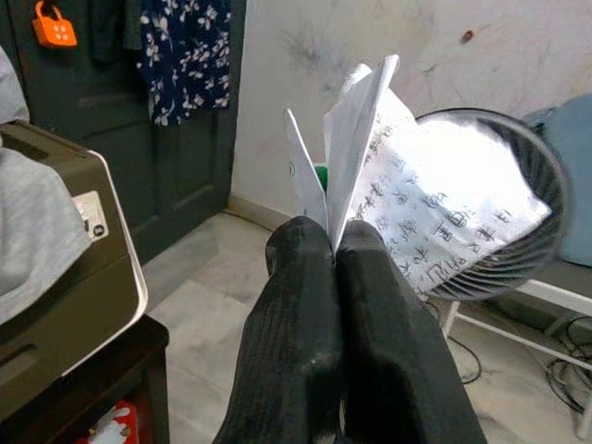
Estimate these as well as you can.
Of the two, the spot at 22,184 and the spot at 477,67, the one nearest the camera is the spot at 22,184.
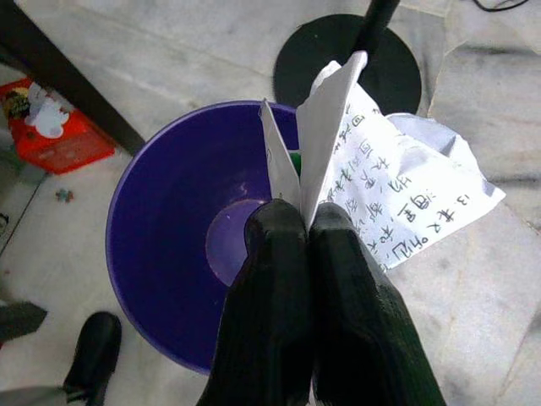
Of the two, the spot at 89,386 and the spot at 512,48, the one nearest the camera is the spot at 89,386.
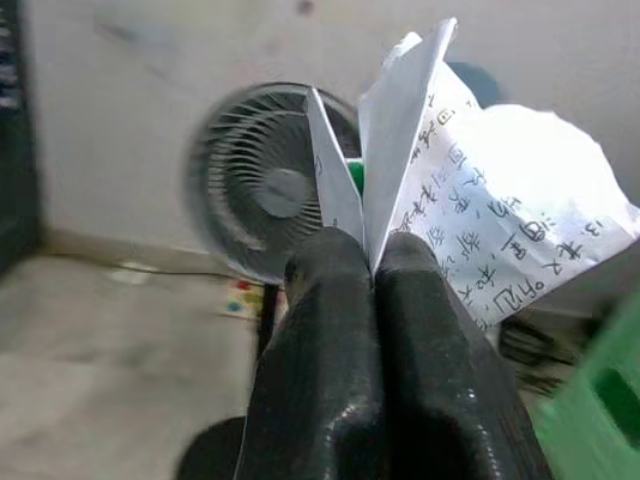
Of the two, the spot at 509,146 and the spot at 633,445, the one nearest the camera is the spot at 509,146.
